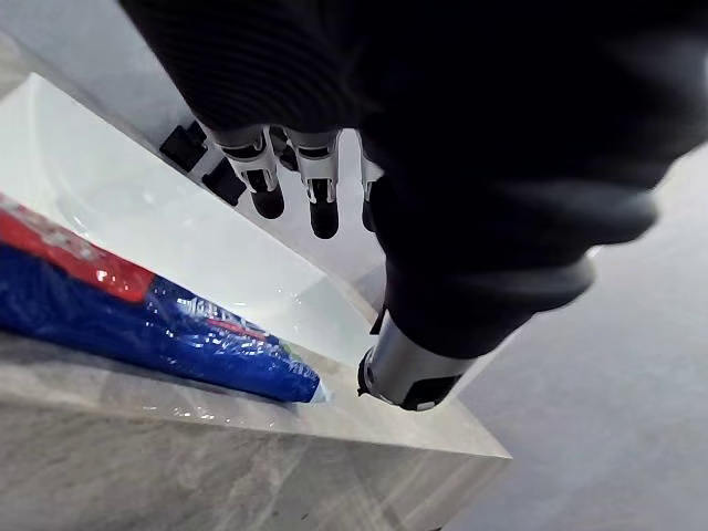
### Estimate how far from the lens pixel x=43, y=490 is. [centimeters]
8.1 cm

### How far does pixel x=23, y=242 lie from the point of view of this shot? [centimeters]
7.7 cm

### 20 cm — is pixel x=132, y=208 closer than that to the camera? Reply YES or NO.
NO

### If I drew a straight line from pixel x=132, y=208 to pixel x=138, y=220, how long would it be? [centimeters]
1.5 cm

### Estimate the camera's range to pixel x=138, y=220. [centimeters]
38.3 cm

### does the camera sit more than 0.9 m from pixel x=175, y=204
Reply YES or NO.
NO

